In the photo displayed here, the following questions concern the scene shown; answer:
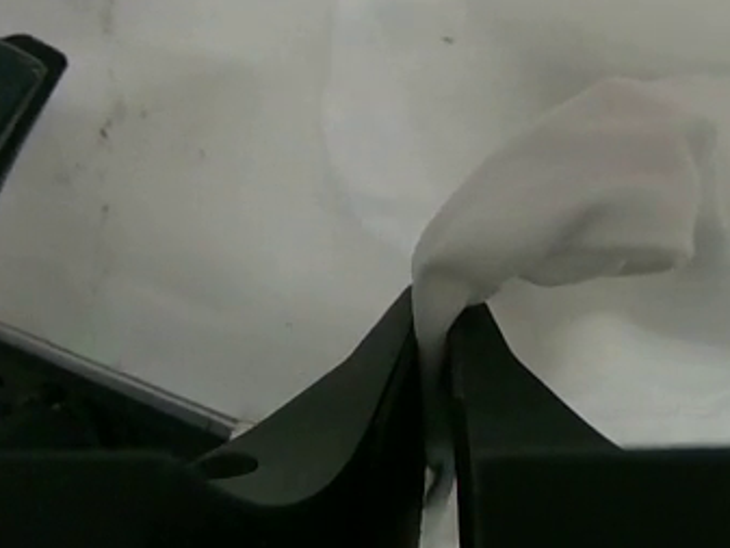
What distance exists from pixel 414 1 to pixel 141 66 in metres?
0.12

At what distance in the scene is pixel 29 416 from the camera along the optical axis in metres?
0.41

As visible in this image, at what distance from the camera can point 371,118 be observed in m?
0.28

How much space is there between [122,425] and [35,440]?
0.118 ft

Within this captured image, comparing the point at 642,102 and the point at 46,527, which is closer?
the point at 46,527

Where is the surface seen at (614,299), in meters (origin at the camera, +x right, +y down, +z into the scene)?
(0.069, 0.007, 0.231)

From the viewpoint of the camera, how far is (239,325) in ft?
1.17

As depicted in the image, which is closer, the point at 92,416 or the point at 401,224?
the point at 401,224

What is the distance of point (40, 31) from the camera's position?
358 millimetres

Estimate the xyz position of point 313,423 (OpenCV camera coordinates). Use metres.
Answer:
(-0.005, 0.015, 0.089)

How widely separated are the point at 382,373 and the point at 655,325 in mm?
154

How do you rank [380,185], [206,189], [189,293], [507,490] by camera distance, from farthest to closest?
[189,293]
[206,189]
[380,185]
[507,490]

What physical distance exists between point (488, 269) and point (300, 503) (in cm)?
9.7

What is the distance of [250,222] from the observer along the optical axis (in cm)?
33.3

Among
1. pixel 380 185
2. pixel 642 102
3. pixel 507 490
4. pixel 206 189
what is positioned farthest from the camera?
pixel 206 189

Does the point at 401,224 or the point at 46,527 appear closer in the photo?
the point at 46,527

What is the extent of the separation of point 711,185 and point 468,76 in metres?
0.08

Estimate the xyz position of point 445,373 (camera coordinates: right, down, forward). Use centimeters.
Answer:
(1.0, 1.2, 10.2)

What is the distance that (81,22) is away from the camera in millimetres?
344

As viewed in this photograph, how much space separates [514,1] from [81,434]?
28.6cm

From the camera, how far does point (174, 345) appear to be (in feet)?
1.26

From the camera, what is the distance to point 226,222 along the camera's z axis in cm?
33.9

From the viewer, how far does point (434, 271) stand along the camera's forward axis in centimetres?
13.6
